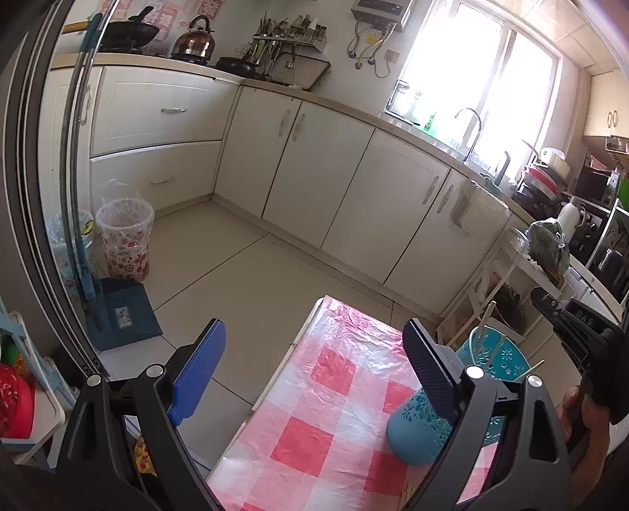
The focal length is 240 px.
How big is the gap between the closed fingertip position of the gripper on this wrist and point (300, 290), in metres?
0.945

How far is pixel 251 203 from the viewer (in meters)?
1.302

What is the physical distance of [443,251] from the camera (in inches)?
39.90

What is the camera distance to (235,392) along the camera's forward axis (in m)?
0.604

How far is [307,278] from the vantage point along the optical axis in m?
1.154

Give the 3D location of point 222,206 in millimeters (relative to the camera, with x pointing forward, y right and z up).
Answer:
(1389, -549, 297)

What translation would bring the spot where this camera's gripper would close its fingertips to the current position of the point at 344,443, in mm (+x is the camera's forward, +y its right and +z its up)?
(77, 35, -174)

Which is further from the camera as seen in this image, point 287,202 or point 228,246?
point 287,202

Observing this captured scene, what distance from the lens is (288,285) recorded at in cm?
106.6

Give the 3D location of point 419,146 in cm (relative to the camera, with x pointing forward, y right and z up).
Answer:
(88.5, 45.4, 46.3)

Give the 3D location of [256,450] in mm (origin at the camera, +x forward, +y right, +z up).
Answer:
(172, -53, -186)

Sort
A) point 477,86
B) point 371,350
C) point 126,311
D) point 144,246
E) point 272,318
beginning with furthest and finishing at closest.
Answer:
point 477,86
point 272,318
point 144,246
point 126,311
point 371,350

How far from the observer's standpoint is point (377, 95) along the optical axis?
4.210 feet

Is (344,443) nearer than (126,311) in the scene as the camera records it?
Yes

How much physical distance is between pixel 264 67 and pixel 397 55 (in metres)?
0.905

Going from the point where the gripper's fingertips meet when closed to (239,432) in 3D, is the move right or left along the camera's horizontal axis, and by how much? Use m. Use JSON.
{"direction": "left", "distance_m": 0.070}

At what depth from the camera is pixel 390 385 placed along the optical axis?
297mm

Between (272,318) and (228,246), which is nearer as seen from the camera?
(272,318)

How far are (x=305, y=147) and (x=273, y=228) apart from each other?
0.475m

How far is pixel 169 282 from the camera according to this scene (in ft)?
2.671

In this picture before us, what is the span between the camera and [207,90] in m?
0.856

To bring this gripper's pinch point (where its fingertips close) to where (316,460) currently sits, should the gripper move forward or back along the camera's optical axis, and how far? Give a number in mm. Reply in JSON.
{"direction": "forward", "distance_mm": 52}

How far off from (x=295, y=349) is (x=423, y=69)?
5.826 feet

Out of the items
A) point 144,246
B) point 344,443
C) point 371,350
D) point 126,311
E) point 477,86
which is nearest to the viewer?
point 344,443

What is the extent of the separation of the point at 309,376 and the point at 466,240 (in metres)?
1.008

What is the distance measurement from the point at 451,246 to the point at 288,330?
809mm

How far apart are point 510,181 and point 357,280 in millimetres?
1289
